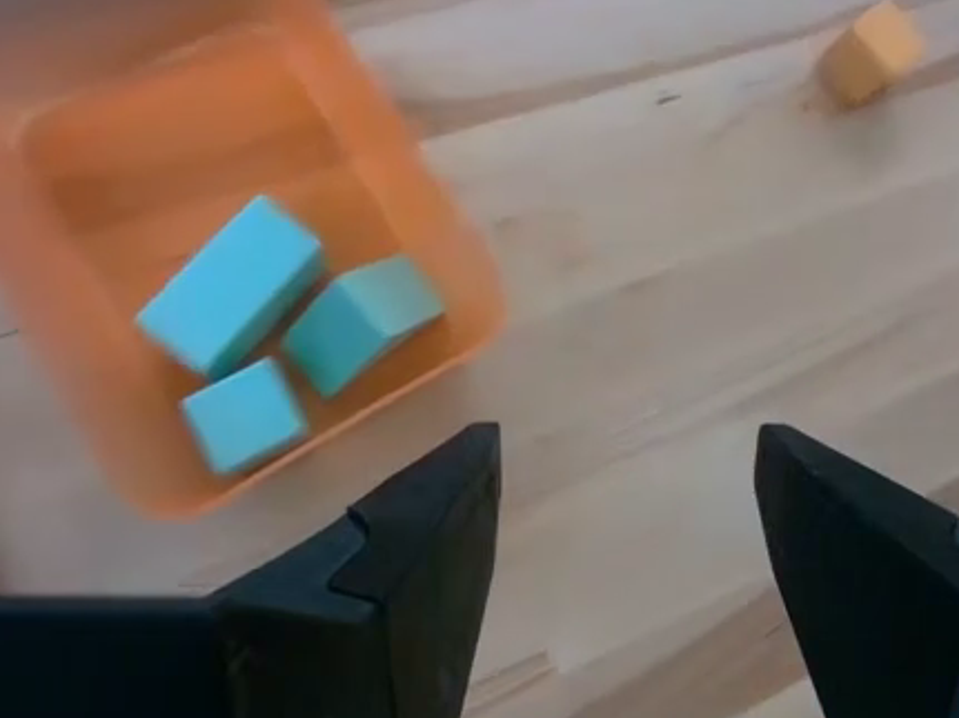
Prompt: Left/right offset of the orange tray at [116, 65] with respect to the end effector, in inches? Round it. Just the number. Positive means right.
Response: -8

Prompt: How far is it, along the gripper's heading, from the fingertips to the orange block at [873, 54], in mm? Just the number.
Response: 259

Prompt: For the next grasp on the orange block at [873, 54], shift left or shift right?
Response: right

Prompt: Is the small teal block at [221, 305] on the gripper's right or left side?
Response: left

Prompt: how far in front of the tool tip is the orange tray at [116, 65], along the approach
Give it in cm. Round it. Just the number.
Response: 21

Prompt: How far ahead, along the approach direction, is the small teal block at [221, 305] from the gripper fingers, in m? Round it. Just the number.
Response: 0.14

